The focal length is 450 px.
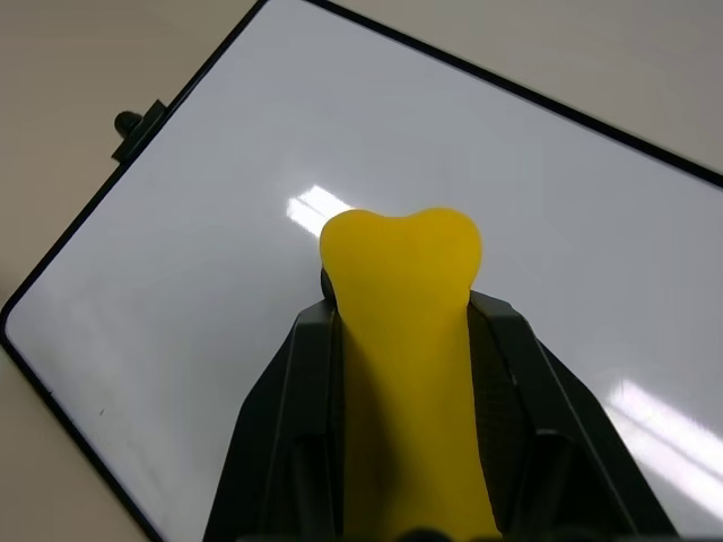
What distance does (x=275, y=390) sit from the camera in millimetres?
69

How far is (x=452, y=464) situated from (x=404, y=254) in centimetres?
4.3

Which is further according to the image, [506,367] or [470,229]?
[470,229]

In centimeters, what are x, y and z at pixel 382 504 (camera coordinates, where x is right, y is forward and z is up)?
(0.5, 8.3, -4.4)

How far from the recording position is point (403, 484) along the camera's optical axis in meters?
0.084

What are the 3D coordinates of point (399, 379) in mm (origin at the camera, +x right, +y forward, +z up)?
(9, 89, -22)

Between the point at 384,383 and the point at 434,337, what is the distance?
0.014 meters

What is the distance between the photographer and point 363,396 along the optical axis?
8.8 centimetres

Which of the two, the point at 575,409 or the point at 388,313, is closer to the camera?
the point at 575,409

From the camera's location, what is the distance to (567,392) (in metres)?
0.067

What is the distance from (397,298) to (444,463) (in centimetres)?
3.3

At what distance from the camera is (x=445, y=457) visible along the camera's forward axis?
3.36 inches

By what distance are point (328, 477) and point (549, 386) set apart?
3.6 cm

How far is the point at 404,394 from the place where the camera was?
0.089 meters

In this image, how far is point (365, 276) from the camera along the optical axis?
9.4 cm

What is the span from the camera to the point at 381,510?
0.083 metres

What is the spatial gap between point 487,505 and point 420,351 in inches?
1.21

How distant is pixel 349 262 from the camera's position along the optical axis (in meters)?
0.094

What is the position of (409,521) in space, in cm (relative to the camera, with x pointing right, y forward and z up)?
(1.0, 8.2, -4.7)
